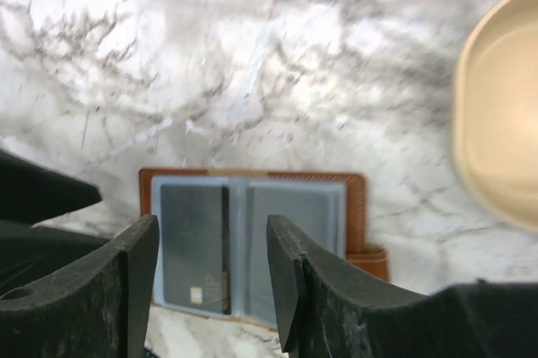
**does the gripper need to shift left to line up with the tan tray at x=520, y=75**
No

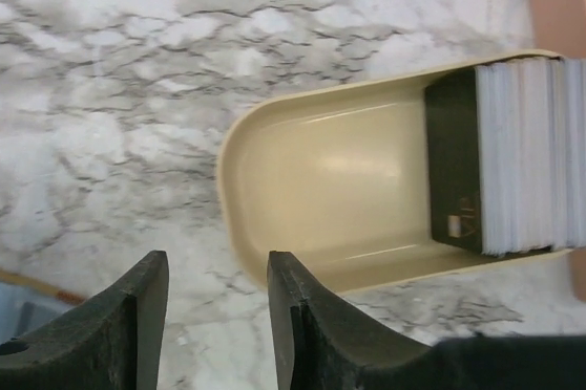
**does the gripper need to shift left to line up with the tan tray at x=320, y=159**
No

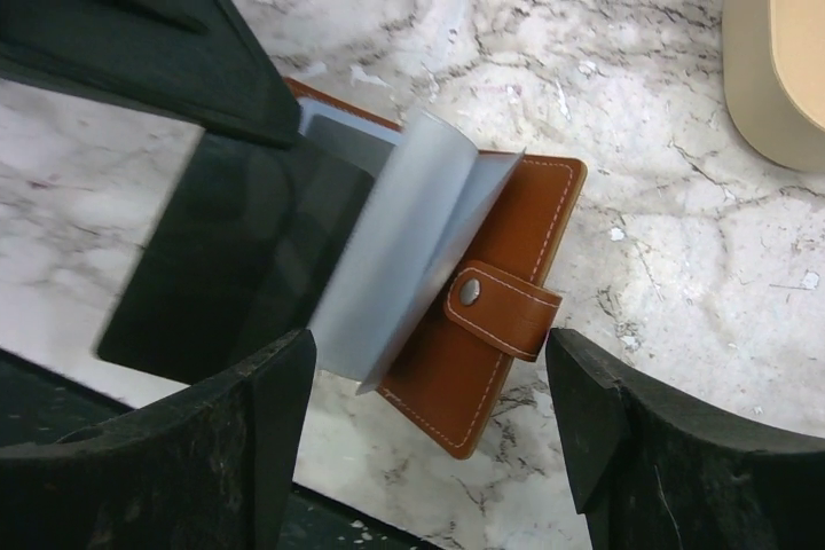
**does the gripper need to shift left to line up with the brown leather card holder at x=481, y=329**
No

